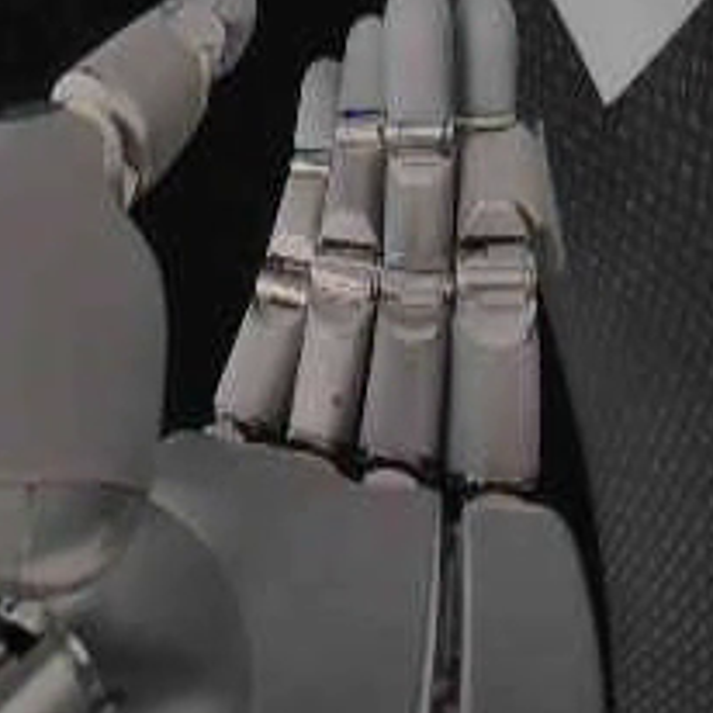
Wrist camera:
### Give the 3D distance separating the spot at (569, 140) and the spot at (579, 295). (Unit: cm)
7.4

### Determine the additional camera distance of the spot at (576, 378) over the spot at (569, 140). (Unit: cm)
7.1

### What's the distance from my viewpoint to the spot at (579, 295) in cm?
27.4

### Please identify which of the spot at (8, 29) and the spot at (597, 261) is nearest the camera.
spot at (597, 261)

### distance from the spot at (8, 29) to the spot at (576, 378) in cm?
97.1

